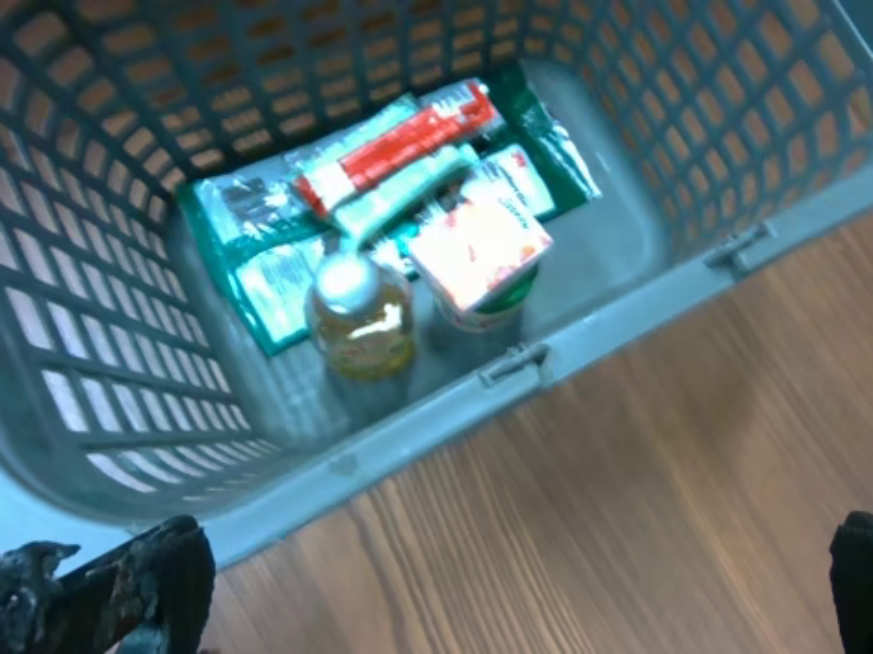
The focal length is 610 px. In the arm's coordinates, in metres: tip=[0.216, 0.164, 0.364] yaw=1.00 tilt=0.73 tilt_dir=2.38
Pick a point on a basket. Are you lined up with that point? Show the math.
Basket: pixel (756, 112)
Spot straight below the gripper: (439, 503)
Offset right in the picture ≈ 0.180 m
Offset up in the picture ≈ 0.239 m
Picture right, in the arm's axes = (cos(yaw), sin(yaw)) = (cos(1.00), sin(1.00)) = (0.540, 0.841)
Picture up, in the arm's axes = (-sin(yaw), cos(yaw)) = (-0.841, 0.540)
Move = offset right * picture right + offset up * picture up = 0.180 * (0.540, 0.841) + 0.239 * (-0.841, 0.540) = (-0.104, 0.280) m
Goal = tip + move = (0.216, 0.164) + (-0.104, 0.280) = (0.112, 0.444) m
Length of the move = sqrt((-0.104)^2 + 0.280^2) = 0.299 m
Lined up (within 0.02 m)? 0.299 >= 0.02, so no
